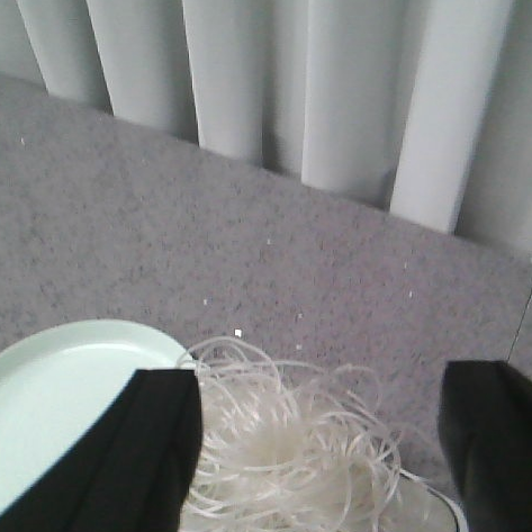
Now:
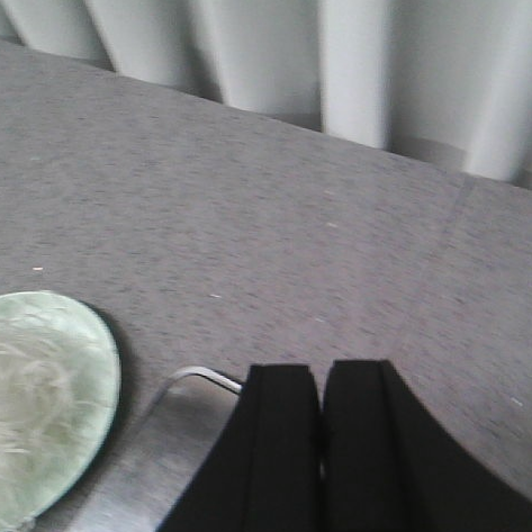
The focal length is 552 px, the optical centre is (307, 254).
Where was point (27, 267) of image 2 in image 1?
[105, 306]
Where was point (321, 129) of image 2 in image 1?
[386, 213]
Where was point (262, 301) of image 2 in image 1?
[345, 361]
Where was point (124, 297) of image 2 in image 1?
[205, 344]
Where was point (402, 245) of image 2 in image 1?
[479, 321]
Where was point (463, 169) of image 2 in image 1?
[529, 258]
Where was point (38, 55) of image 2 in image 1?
[122, 122]
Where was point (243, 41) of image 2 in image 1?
[333, 124]
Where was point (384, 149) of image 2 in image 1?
[453, 233]
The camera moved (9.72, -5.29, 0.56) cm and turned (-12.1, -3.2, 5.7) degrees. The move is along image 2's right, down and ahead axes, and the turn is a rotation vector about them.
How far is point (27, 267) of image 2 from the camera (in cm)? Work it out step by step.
Match in image 1: (105, 306)
Lens distortion: small
Without the rotation = (105, 306) rotated by (12.1, 3.2, -5.7) degrees = (140, 207)
Parallax in x = 140 - 27 = 113 px
Pixels from centre = 140 - 307 = -167 px
Depth = (focal length × move right - pixels from centre × move ahead) / parallax = (552 × 9.72 - (-167) × 0.56) / 113 = (5365.44 - (-93.52)) / 113 = 5458.96 / 113 = 48.3 cm
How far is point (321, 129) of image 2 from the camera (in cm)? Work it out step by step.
Match in image 1: (386, 213)
Lens distortion: small
Without the rotation = (386, 213) rotated by (12.1, 3.2, -5.7) degrees = (411, 81)
Parallax in x = 411 - 321 = 90 px
Pixels from centre = 411 - 307 = 104 px
Depth = (focal length × move right - pixels from centre × move ahead) / parallax = (552 × 9.72 - 104 × 0.56) / 90 = (5365.44 - 58.24) / 90 = 5307.2 / 90 = 59.0 cm
